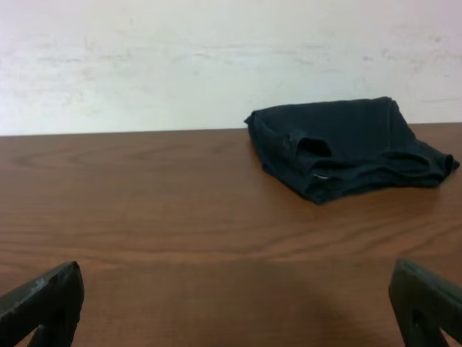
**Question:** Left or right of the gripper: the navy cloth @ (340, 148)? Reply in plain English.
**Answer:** My answer: right.

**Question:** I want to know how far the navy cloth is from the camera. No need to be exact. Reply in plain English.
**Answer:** Estimated at 0.47m.

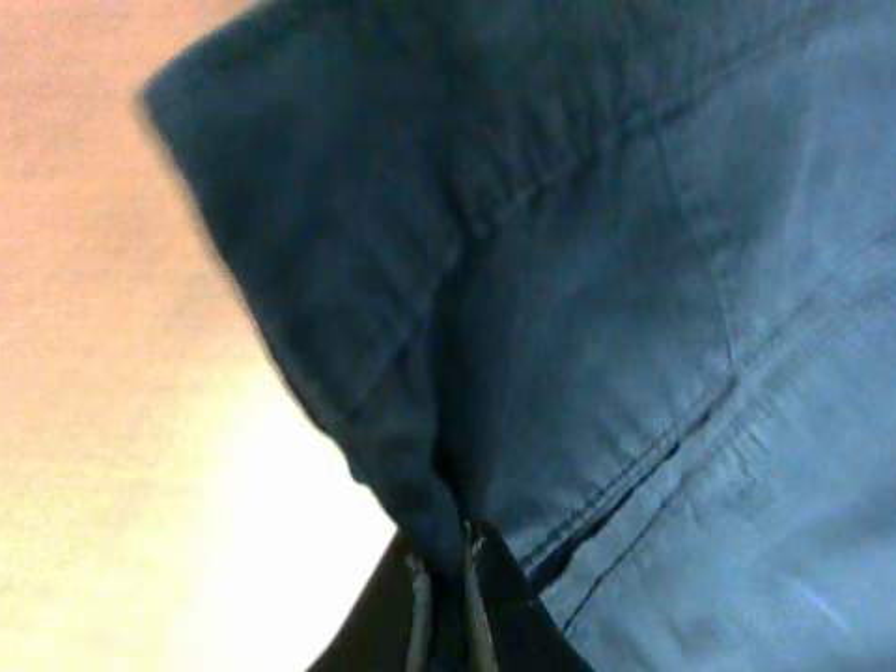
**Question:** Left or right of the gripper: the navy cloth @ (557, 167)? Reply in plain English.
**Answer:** My answer: right.

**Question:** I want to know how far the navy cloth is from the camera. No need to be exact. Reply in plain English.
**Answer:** Estimated at 0.16m.

